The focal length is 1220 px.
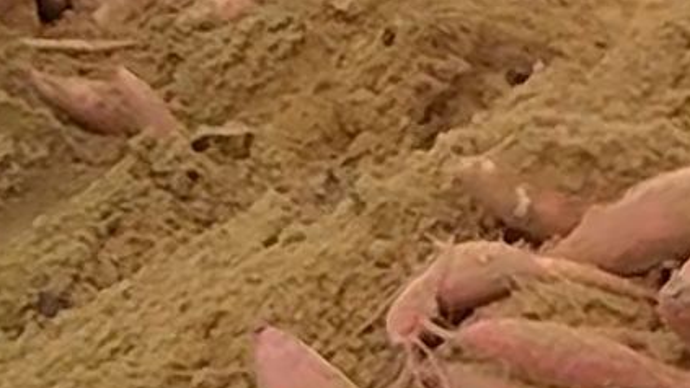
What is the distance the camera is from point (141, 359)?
0.814 meters

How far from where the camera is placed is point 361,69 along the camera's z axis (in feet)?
4.071

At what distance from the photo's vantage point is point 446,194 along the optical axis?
34.79 inches

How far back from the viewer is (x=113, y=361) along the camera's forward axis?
0.824 metres

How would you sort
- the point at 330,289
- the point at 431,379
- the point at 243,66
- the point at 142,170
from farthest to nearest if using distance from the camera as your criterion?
the point at 243,66, the point at 142,170, the point at 330,289, the point at 431,379

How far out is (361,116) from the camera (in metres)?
1.192

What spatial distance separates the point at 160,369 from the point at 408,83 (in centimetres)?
51.0

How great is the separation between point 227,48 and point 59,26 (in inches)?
8.36

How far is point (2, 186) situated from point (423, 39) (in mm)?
447

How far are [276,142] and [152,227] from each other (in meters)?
0.168

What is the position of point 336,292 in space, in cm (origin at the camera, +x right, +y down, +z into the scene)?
(-0.6, 6.7, 83.3)

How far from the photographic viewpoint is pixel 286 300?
831 millimetres

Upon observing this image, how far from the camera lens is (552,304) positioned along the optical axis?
748 mm

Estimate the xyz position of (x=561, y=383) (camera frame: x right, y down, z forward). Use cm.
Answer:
(11.6, 10.1, 66.5)

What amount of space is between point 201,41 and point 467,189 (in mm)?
643

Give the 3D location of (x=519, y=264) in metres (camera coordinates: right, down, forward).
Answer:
(0.107, 0.043, 0.761)

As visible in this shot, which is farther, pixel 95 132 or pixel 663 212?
pixel 95 132

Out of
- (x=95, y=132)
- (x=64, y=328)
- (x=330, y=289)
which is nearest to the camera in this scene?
(x=330, y=289)

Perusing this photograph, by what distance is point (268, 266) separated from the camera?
870mm

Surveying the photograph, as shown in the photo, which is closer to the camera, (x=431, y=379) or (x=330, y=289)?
(x=431, y=379)

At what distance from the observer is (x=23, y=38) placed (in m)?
1.362

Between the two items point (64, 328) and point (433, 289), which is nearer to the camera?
point (433, 289)

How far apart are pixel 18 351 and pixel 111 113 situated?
40.1cm
